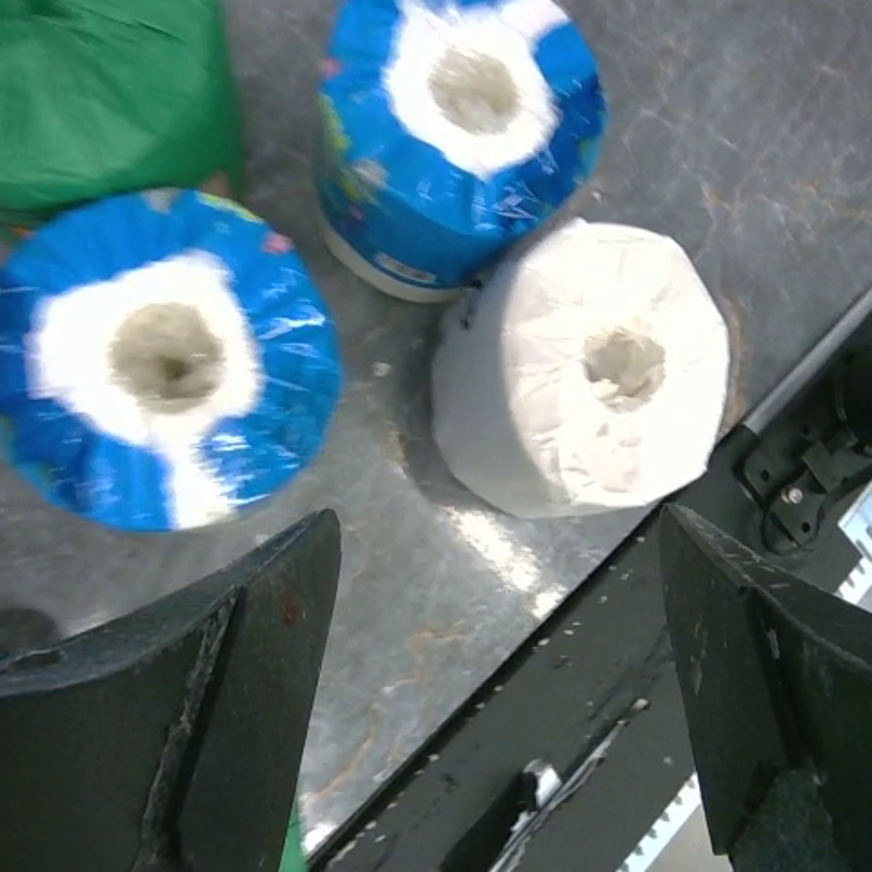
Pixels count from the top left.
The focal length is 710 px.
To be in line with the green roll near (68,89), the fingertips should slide 12.5 centimetres left.
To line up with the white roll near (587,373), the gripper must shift right.
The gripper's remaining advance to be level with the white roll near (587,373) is 12.2 centimetres.
